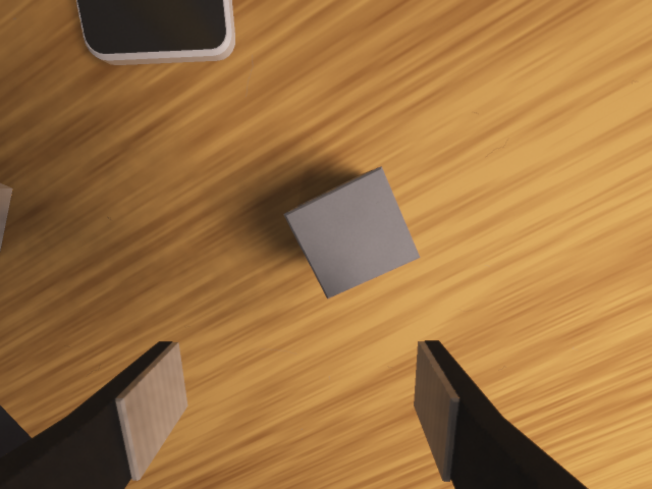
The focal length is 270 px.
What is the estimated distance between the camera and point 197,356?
0.164 meters

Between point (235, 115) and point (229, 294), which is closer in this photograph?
point (235, 115)

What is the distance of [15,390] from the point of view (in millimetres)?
171

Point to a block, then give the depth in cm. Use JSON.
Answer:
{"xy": [352, 232], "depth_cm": 9.9}

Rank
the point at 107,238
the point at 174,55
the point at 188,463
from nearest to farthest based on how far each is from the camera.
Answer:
the point at 174,55 < the point at 107,238 < the point at 188,463

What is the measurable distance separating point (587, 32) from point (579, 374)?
0.616 feet

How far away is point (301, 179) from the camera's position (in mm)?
141

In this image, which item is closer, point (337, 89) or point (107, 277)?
point (337, 89)

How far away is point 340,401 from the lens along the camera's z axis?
0.170 metres

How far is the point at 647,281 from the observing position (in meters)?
0.151

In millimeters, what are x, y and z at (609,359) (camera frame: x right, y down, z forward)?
(173, 70, 162)

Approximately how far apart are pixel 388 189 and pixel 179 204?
0.113 metres

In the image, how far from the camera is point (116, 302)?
0.157 meters

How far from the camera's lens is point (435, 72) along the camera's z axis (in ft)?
0.425

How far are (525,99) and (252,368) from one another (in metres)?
0.211

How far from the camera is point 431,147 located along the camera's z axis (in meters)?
0.137

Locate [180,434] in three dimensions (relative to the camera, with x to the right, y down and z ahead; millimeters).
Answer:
(-97, 126, 177)

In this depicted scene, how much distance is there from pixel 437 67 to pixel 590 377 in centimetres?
20.4
